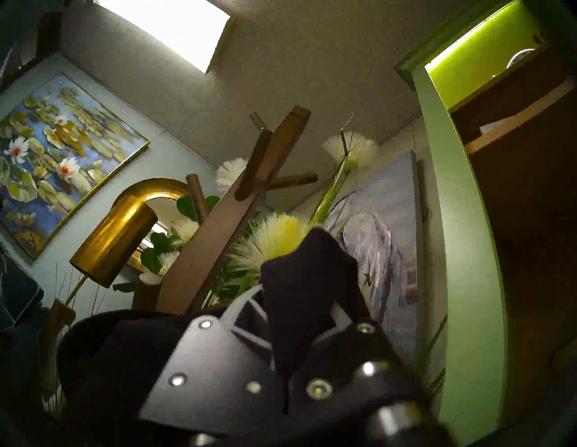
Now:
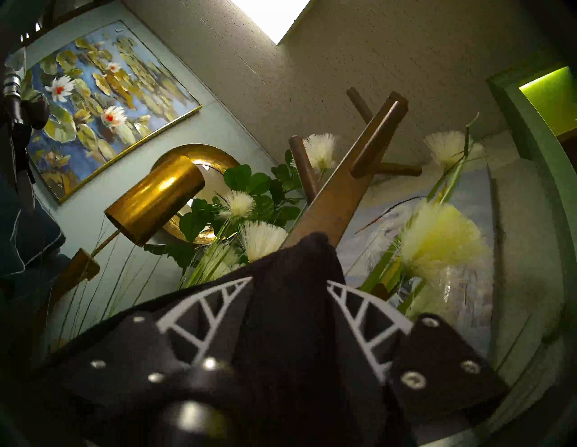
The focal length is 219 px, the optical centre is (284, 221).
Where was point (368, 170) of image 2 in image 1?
[252, 191]
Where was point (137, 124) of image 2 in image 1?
[90, 171]
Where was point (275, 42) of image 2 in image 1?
[203, 71]
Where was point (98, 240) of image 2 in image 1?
[69, 288]
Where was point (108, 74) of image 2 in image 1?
[57, 128]
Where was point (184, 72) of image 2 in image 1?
[128, 111]
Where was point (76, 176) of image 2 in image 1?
[43, 231]
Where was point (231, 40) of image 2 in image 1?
[164, 74]
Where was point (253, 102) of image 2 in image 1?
[197, 128]
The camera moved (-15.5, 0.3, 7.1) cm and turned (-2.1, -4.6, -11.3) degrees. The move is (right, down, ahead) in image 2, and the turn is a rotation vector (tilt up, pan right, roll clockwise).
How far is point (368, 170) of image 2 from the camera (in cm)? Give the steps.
Same point in image 1: (252, 191)
Lens distortion: small
With the camera's turn undone = (252, 191) rotated by (2.1, 4.6, 11.3) degrees = (277, 179)
Parallax in x = 277 - 368 = -91 px
Pixels from centre = 277 - 284 = -7 px
Depth = (focal length * move right - pixels from centre * move ahead) / parallax = (219 * (-15.5) - (-7) * 7.1) / (-91) = (-3394.5 - (-49.7)) / (-91) = -3344.8 / (-91) = 36.8 cm
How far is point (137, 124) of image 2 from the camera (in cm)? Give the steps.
Same point in image 1: (90, 171)
Lens distortion: too large to triangulate
Depth by eye: about 135.0 cm
